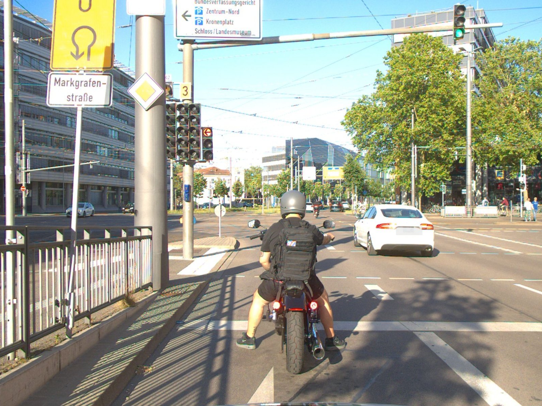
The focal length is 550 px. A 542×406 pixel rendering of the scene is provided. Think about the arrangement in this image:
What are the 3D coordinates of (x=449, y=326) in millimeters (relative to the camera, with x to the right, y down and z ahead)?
(2214, 1464, 6743)

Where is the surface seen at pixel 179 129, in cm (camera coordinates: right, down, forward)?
(-230, -176, 1389)

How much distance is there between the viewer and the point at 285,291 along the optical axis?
5.11 metres

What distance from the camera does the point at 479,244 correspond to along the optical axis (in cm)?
1970

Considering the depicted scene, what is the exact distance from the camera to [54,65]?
5.35 meters

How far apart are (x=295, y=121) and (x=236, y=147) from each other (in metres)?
18.5

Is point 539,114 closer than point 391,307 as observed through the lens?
No

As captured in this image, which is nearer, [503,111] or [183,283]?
[183,283]

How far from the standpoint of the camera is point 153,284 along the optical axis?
8321 millimetres

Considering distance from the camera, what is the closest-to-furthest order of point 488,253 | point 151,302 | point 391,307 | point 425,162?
point 151,302
point 391,307
point 488,253
point 425,162

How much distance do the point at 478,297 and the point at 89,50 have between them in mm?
6870

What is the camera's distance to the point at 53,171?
260 feet

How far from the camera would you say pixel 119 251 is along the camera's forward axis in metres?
6.29

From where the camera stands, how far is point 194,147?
13712 mm

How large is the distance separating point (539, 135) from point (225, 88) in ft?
163

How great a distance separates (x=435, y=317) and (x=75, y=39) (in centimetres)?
551

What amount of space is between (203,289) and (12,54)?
5.66 m

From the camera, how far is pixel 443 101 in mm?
59906

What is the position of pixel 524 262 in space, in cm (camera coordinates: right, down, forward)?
(672, 150, 1428)

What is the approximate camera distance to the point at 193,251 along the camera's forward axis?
553 inches

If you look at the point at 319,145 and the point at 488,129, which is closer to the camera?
the point at 319,145

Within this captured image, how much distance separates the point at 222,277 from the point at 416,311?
4.39 meters

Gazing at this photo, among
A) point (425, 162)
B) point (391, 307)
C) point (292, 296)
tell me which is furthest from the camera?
point (425, 162)
